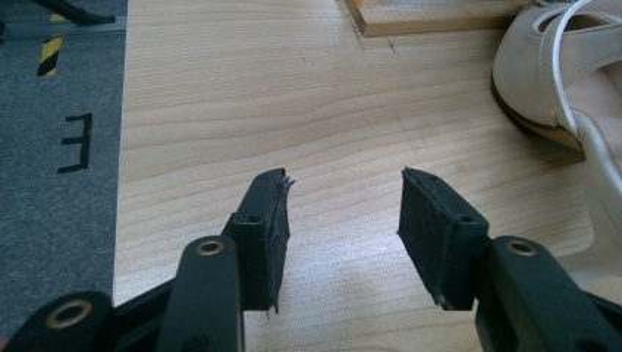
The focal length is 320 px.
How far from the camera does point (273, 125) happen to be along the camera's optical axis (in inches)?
6.82

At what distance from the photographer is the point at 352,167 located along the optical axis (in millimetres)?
163

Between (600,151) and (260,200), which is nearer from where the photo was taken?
(260,200)

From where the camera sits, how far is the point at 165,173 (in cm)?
15.3

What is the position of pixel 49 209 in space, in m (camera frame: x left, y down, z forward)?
(0.718, 0.090, 0.865)

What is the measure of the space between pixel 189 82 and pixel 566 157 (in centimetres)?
21.9

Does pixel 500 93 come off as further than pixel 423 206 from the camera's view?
Yes

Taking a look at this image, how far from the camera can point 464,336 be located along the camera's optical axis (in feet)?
0.410

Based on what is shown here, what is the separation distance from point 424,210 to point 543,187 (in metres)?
0.122

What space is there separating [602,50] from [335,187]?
13.7 cm

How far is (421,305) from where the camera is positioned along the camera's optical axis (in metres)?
0.130

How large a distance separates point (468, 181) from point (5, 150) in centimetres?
127.5

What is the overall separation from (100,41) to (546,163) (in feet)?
4.936

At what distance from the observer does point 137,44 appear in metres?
0.199

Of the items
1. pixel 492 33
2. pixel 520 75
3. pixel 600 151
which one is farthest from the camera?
pixel 492 33

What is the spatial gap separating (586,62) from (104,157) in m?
1.105

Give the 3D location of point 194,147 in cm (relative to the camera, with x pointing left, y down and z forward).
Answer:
(5.9, -1.5, 16.2)

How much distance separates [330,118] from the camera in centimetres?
17.9

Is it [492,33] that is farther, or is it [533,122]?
[492,33]

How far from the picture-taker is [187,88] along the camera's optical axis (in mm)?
182

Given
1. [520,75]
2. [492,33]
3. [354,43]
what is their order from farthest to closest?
[492,33] → [354,43] → [520,75]

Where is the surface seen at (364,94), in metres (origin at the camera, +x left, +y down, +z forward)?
(-0.032, -0.049, 0.191)

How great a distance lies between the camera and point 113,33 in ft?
4.118
